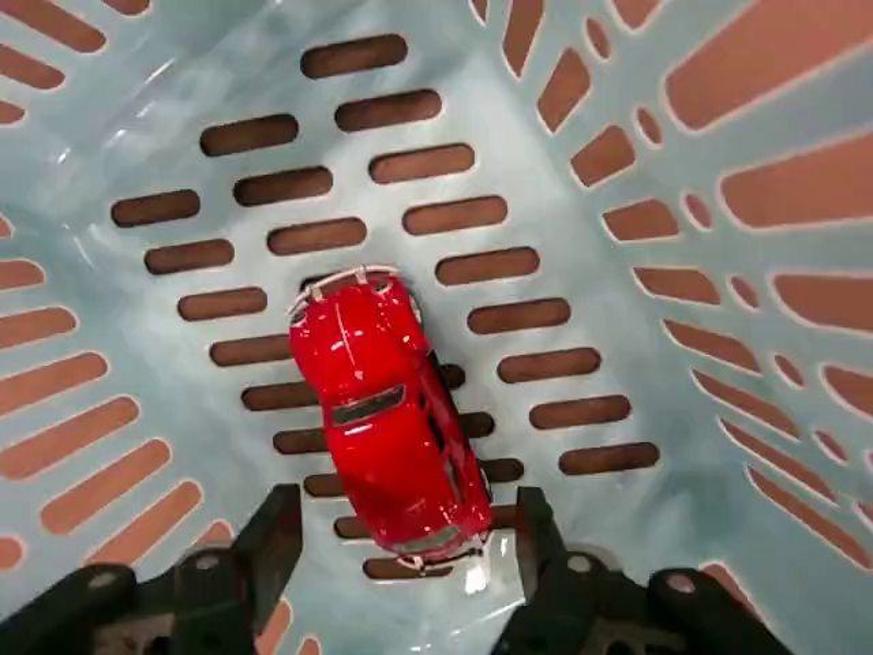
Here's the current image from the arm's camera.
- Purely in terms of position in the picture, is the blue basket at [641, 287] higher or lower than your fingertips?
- higher
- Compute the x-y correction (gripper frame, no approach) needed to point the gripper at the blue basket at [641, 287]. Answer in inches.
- right 2.9 in, up 2.5 in
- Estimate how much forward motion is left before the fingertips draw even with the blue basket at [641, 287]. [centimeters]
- ~2.7 cm
